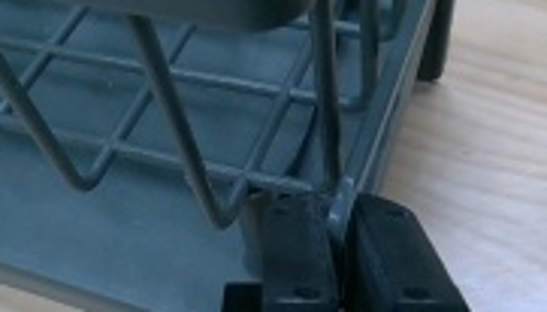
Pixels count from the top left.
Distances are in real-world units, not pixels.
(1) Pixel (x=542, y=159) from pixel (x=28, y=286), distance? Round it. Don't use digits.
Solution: five inches
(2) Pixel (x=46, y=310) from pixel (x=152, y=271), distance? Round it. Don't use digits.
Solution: two inches
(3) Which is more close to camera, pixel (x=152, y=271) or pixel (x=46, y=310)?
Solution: pixel (x=152, y=271)
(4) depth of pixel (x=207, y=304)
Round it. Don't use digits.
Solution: five inches
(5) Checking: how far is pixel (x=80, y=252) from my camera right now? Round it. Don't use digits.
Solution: five inches
